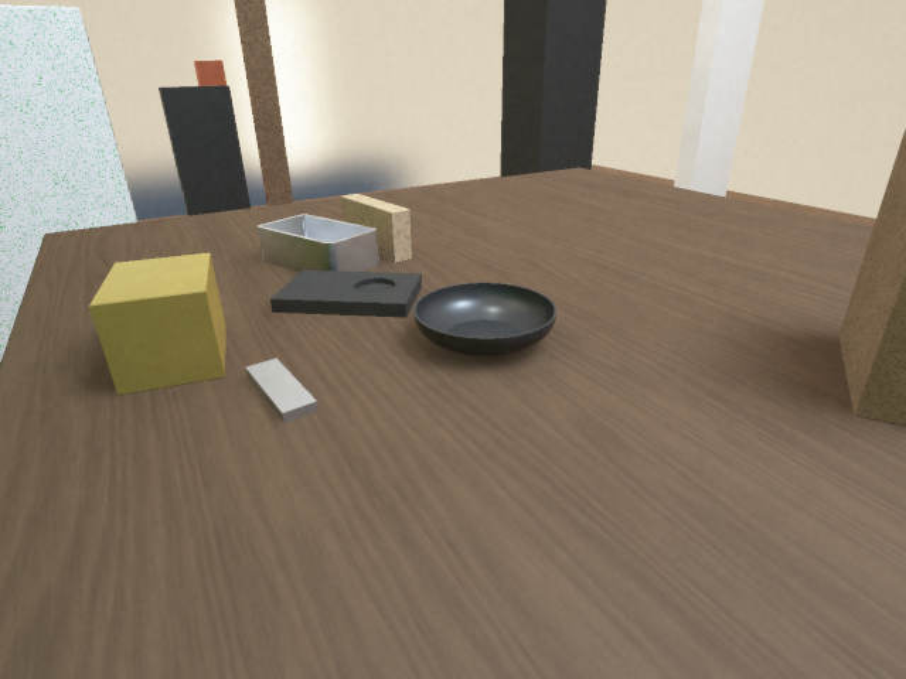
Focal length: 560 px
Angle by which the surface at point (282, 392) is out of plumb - 90 degrees
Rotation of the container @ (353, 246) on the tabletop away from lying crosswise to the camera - 37 degrees
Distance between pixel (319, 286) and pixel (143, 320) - 17 centimetres
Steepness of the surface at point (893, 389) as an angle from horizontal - 90 degrees
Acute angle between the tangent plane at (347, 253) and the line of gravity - 0 degrees
